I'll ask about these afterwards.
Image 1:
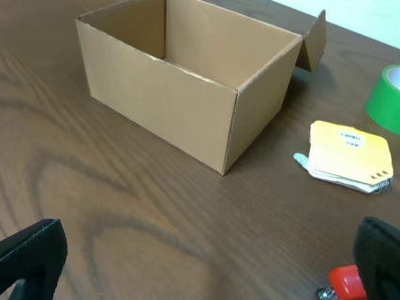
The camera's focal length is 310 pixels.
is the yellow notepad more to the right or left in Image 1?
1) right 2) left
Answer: 1) right
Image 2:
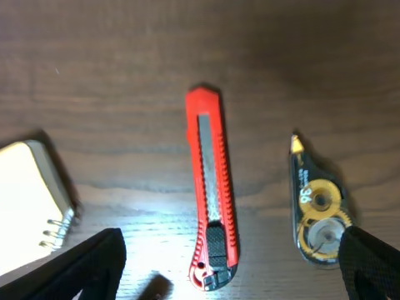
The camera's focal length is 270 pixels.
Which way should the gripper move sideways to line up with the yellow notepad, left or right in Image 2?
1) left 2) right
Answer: 1) left
